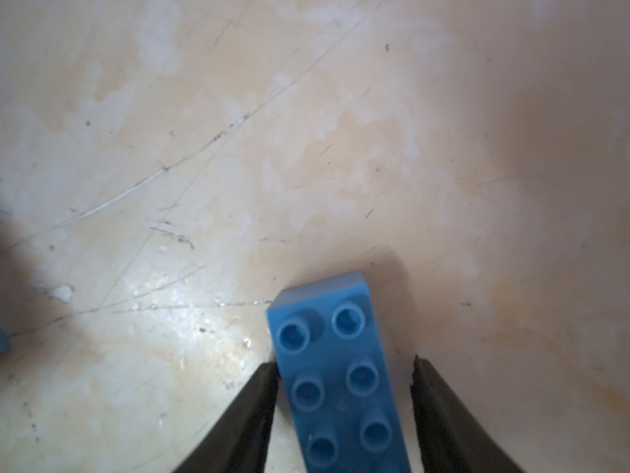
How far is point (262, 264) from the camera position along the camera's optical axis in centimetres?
10.1

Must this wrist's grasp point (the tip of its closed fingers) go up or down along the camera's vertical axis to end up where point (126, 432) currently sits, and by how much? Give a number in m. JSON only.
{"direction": "down", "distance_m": 0.019}

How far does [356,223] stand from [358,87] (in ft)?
0.15

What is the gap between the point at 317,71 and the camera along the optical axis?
95 millimetres

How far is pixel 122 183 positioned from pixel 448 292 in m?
0.13

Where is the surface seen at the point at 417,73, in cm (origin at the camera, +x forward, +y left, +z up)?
(9.2, -3.7, 5.5)

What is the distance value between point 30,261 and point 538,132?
0.19m

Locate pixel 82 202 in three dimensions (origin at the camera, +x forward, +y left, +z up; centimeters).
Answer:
(10.5, 8.3, 1.1)

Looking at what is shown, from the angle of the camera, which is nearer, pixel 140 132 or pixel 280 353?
pixel 280 353

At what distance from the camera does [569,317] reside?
0.300 ft

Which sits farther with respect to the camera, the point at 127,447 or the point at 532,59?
the point at 127,447

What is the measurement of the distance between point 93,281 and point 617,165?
0.20 m

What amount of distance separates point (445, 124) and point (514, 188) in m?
0.03

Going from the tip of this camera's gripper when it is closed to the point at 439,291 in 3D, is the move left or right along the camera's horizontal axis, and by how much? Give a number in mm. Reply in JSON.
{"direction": "right", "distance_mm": 36}

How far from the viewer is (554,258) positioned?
0.09m

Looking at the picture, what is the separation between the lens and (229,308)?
10.2cm

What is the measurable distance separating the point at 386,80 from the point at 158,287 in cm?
11.0

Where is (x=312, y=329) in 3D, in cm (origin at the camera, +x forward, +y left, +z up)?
(7.9, 0.0, -2.6)

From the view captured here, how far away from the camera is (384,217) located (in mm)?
96

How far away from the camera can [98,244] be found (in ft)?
0.34

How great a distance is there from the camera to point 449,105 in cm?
9.2

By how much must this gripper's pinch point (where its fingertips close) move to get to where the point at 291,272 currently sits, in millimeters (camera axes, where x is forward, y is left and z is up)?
(5, 19, 37)

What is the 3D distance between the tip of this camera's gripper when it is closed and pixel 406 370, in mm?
25

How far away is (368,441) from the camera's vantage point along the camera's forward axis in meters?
0.08
